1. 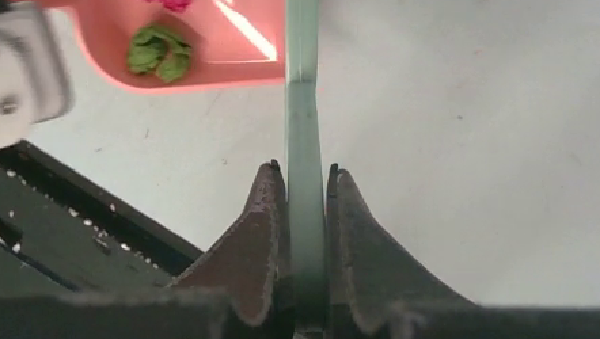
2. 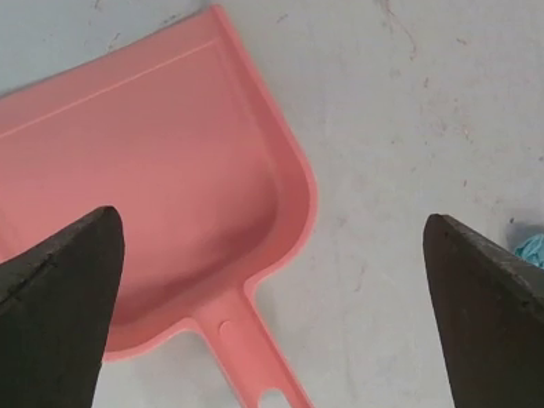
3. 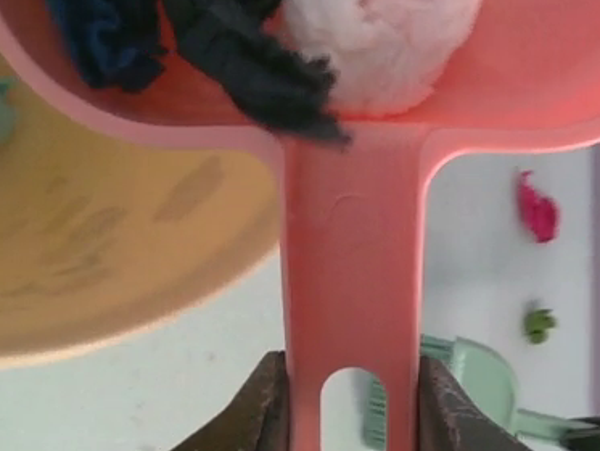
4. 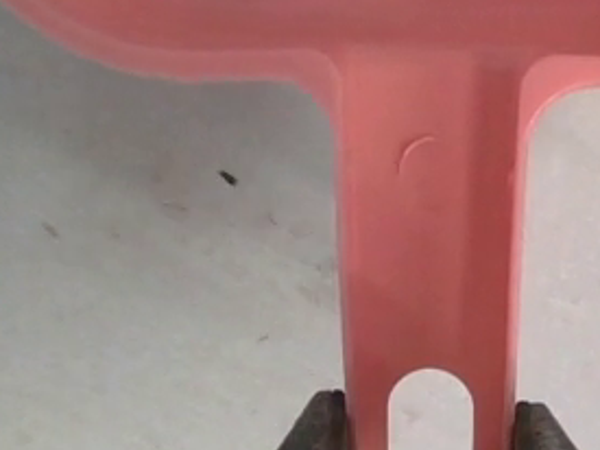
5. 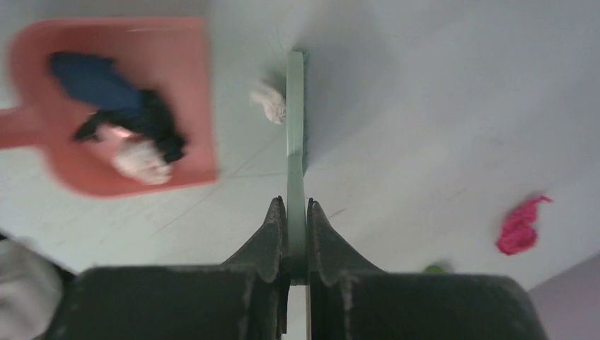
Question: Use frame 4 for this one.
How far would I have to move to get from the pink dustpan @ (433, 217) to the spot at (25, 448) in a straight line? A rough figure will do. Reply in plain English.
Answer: About 0.14 metres, straight-line.

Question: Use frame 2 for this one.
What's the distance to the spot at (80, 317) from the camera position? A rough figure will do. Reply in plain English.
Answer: 0.13 metres or so.

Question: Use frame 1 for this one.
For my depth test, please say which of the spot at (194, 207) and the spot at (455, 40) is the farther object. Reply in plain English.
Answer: My answer is the spot at (194, 207).

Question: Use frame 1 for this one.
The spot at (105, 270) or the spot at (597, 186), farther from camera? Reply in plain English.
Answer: The spot at (105, 270), I'd say.

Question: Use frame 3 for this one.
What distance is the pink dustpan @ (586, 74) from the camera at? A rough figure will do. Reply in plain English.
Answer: Somewhere near 0.13 metres.

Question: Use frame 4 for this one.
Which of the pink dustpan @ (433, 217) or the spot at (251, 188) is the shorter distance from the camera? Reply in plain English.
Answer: Should be the pink dustpan @ (433, 217).

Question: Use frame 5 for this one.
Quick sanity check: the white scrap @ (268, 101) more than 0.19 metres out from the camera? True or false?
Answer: true

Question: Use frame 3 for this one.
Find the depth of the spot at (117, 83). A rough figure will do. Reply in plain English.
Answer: 0.14 metres, roughly.

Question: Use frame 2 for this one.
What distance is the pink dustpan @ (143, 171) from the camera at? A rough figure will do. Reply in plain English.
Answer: The camera is 0.28 metres from the pink dustpan @ (143, 171).

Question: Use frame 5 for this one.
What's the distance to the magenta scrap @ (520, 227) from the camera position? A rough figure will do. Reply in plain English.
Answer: 0.37 metres.

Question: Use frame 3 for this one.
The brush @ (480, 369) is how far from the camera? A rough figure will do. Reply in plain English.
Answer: It's about 0.48 metres away.

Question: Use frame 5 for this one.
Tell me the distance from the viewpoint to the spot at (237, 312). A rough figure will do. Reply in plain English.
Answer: I'd say 0.03 metres.

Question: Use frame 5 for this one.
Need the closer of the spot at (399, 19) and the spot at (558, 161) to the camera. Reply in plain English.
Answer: Pretty sure it's the spot at (399, 19).

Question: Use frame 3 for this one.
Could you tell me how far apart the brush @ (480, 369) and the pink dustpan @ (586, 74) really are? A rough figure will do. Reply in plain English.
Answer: Roughly 0.38 metres.

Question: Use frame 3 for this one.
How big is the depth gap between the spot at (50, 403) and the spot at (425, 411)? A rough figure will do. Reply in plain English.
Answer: The gap is 0.28 metres.

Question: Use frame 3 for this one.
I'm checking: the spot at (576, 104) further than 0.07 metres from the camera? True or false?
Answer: true

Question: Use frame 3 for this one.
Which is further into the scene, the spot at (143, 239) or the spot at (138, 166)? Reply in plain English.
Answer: That's the spot at (138, 166).

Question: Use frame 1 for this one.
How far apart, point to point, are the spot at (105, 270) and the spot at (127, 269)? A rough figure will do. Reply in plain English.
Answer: My estimate is 0.02 metres.

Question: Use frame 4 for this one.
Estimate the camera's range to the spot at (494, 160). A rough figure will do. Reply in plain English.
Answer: Estimated at 0.12 metres.

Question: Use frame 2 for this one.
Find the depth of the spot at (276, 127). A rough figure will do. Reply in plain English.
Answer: Somewhere near 0.29 metres.

